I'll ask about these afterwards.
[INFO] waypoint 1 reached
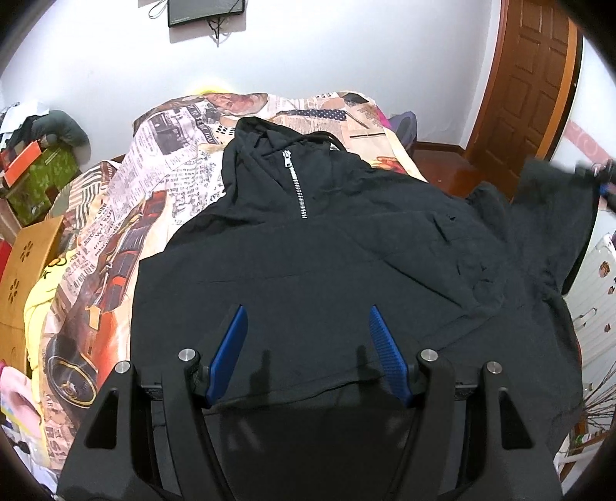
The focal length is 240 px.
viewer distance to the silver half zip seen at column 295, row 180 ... 302 mm
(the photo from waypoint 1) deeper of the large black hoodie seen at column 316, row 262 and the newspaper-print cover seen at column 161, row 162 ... the newspaper-print cover
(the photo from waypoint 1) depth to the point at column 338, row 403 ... 150 mm
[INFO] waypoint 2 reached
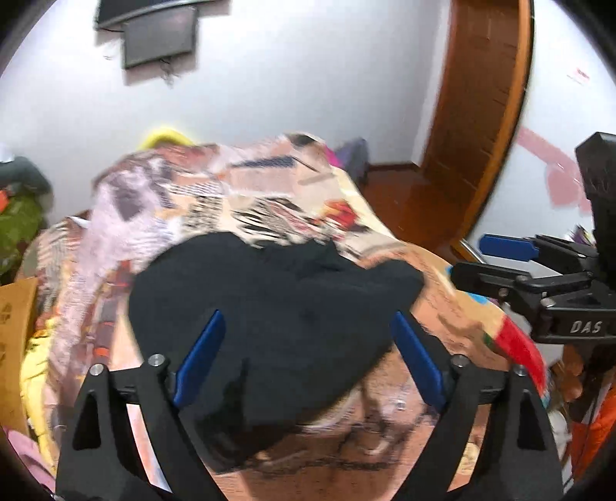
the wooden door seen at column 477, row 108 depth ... 1243 mm
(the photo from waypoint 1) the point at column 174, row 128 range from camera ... 446 mm
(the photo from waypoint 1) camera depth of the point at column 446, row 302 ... 192 mm
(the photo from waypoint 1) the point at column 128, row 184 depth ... 386 mm
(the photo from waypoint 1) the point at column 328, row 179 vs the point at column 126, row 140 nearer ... the point at column 328, row 179
